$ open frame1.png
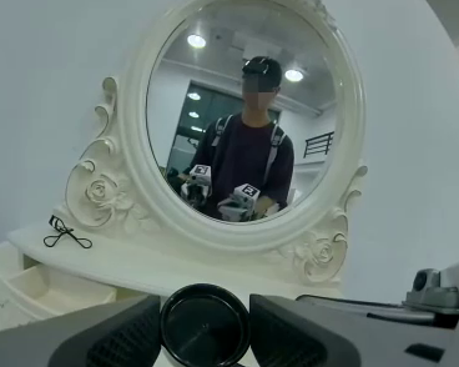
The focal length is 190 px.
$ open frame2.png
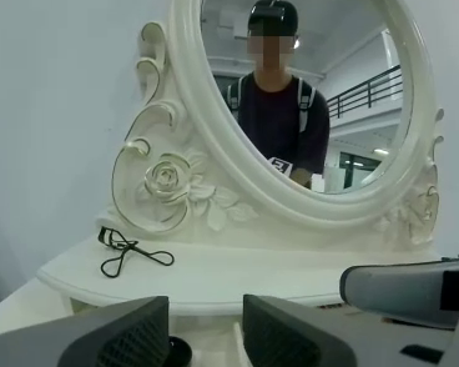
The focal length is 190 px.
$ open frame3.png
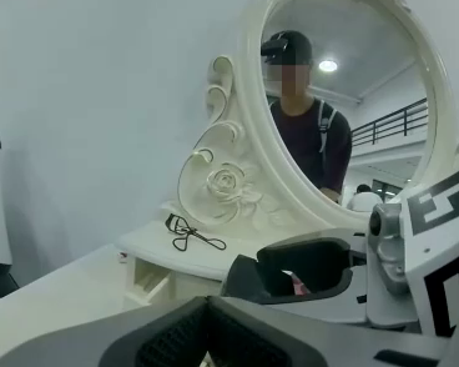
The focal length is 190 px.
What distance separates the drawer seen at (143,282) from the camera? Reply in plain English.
The distance between the lens and the drawer seen at (143,282) is 24.0cm.
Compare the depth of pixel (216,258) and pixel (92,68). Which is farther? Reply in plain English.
Ranking pixel (216,258) and pixel (92,68) by depth, the farther comes out as pixel (92,68).
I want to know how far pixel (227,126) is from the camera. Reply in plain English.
From where the picture was taken, pixel (227,126) is about 32.4cm away.
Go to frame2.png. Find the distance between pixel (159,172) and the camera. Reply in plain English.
The photo places pixel (159,172) at a depth of 23.6cm.
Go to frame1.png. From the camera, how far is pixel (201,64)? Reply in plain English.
In camera coordinates, pixel (201,64) has a depth of 41.2cm.
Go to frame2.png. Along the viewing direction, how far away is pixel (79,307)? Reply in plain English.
From the lens, pixel (79,307) is about 15.8cm away.
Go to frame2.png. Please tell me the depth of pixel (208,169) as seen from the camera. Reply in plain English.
Pixel (208,169) appears at a camera distance of 26.3cm.
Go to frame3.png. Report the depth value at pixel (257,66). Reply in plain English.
Pixel (257,66) appears at a camera distance of 32.2cm.
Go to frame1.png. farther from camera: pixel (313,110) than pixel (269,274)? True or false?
True.
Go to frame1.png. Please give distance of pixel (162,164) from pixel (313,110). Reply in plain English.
From pixel (162,164) to pixel (313,110) it is 39.3cm.
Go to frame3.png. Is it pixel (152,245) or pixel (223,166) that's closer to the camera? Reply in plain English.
In the comparison between pixel (152,245) and pixel (223,166), the closer to the camera is pixel (152,245).
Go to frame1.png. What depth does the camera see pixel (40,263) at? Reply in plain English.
The camera is separated from pixel (40,263) by 20.4cm.
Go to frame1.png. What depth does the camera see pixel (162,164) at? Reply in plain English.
Relative to the camera, pixel (162,164) sits at a depth of 38.8cm.
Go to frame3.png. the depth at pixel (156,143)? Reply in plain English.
Seen from the camera, pixel (156,143) lies at a depth of 35.4cm.
